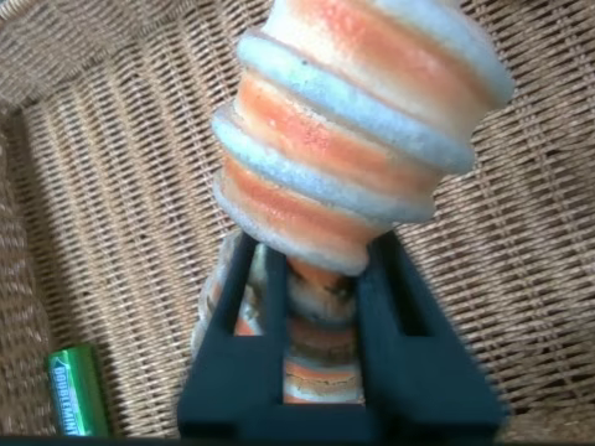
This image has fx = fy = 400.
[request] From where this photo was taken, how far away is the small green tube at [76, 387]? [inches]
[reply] 9 inches
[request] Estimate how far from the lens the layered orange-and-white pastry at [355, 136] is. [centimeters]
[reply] 8 centimeters
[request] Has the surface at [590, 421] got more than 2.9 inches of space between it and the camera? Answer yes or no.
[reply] yes
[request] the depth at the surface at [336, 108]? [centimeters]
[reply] 7 centimeters
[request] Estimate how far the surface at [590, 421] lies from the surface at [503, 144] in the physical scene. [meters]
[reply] 0.13 meters
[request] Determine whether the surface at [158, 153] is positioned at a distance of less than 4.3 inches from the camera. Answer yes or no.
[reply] no
